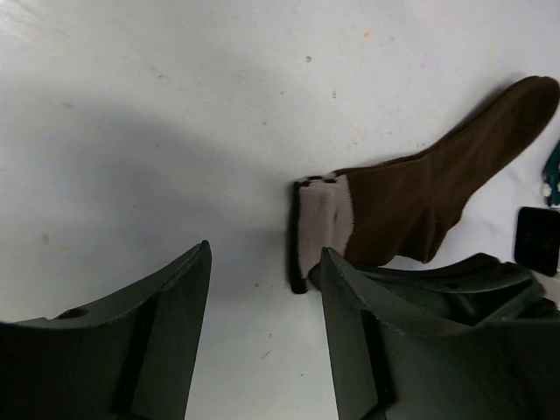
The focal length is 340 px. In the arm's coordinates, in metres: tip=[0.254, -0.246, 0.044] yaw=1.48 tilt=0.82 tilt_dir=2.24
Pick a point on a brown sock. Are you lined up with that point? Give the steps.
Brown sock: pixel (405, 201)
Spot straight below the gripper: (225, 227)
Offset right in the image ≈ 0.145 m
Offset up in the image ≈ -0.012 m, ignoring height (the point only appears above the landing spot because of the viewpoint)
Image right, in the arm's axes = (cos(yaw), sin(yaw)) = (cos(1.48), sin(1.48)) = (0.091, 0.996)
Image up, in the arm's axes = (-sin(yaw), cos(yaw)) = (-0.996, 0.091)
Move = offset right * image right + offset up * image up = 0.145 * (0.091, 0.996) + (-0.012) * (-0.996, 0.091) = (0.025, 0.143) m
Target = tip + move = (0.254, -0.246) + (0.025, 0.143) = (0.279, -0.103) m
Distance to move = sqrt(0.025^2 + 0.143^2) = 0.145 m
Lined up (within 0.02 m)? 0.145 >= 0.02, so no
